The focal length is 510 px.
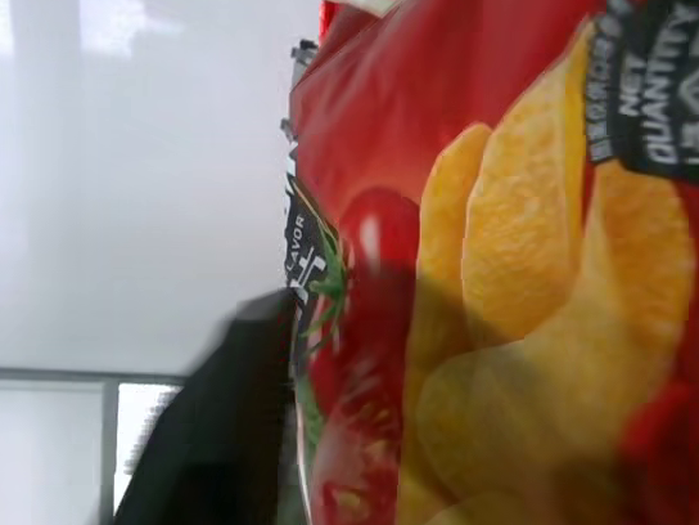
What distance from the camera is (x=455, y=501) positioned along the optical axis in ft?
0.260

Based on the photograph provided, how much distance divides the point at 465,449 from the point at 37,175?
0.909 metres

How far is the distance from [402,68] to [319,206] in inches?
1.46

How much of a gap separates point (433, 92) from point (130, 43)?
805 millimetres

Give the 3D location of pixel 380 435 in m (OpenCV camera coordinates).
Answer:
(0.006, 0.032, 0.093)

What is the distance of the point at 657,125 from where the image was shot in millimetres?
62

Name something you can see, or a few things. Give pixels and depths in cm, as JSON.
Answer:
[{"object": "bag", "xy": [527, 285], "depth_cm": 7.3}]

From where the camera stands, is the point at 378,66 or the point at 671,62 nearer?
the point at 671,62

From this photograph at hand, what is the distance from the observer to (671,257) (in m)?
0.063

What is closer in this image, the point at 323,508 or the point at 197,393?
the point at 197,393

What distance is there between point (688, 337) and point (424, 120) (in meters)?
0.051

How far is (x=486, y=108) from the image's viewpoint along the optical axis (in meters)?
0.078

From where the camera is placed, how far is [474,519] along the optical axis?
0.076 m

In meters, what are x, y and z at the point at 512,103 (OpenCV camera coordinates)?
(0.025, -0.024, 0.076)

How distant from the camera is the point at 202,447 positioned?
0.066 meters

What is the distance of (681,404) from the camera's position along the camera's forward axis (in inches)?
2.50

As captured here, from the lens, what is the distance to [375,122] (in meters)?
0.094
